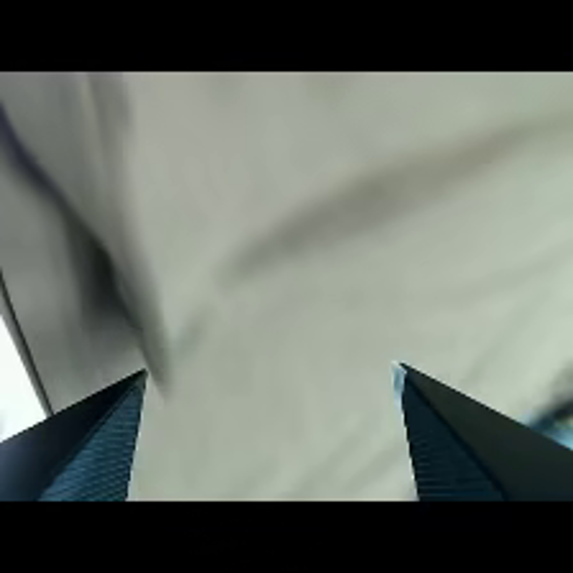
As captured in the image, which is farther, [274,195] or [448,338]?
[448,338]

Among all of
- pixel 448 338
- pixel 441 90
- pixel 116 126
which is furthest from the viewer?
pixel 448 338

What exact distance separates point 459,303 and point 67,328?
8.83 inches

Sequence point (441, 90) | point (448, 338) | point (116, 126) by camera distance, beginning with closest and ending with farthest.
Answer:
point (116, 126)
point (441, 90)
point (448, 338)

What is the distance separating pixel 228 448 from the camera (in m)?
0.288

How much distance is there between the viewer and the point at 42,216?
181mm

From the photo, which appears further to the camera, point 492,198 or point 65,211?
point 492,198

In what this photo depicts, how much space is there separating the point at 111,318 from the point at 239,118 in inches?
3.18

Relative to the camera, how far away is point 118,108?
7.04 inches

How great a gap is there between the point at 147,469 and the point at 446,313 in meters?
0.183

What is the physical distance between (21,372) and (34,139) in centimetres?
7.7

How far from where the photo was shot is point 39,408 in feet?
0.699

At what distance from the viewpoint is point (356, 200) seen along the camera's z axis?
0.842 feet

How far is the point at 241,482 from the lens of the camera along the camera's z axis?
307 mm

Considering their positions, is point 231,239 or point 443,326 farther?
point 443,326

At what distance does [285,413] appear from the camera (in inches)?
11.81

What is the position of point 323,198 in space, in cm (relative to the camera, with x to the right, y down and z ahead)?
(2.2, -3.9, 24.4)

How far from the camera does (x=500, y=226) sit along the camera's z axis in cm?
33.2

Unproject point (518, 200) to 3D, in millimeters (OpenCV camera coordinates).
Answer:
(135, -51, 330)

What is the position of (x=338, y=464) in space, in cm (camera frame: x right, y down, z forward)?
(4.2, 9.7, 35.5)

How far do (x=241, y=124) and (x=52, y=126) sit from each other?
0.063 meters

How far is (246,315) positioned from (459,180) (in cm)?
12.4

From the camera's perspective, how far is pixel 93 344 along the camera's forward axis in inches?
8.41
